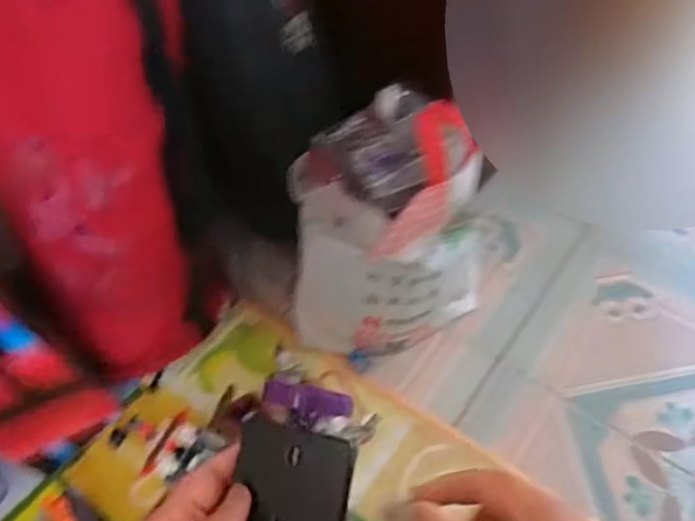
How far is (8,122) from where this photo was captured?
679 millimetres

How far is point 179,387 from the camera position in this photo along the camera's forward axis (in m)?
0.948

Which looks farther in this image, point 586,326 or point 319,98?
point 586,326

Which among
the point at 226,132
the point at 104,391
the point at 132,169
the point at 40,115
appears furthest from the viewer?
the point at 104,391

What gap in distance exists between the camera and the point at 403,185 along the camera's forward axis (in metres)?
0.763

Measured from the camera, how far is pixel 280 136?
87.2 centimetres

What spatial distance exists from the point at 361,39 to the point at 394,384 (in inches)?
18.42

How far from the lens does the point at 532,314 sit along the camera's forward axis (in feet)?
3.259

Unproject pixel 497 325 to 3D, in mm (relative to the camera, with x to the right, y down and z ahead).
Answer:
(221, 93, 998)

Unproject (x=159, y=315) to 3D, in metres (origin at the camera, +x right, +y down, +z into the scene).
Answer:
(-0.226, 0.065, 0.847)

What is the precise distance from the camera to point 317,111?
2.908 feet

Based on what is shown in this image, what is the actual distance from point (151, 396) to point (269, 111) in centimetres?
40.3

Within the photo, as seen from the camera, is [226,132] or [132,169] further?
[226,132]

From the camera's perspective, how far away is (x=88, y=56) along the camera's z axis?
62.9cm

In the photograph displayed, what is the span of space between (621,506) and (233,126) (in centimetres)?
67.9

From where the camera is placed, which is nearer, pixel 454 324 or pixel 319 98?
pixel 319 98

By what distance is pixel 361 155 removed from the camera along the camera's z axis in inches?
31.27

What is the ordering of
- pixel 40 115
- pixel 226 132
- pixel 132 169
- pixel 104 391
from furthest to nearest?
pixel 104 391, pixel 226 132, pixel 132 169, pixel 40 115

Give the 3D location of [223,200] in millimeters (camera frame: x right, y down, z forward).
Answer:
(-155, -78, 874)

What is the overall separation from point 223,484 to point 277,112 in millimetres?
552

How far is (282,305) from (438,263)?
11.69 inches

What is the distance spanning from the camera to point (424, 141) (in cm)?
74.3

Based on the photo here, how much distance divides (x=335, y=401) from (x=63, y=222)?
0.502 metres
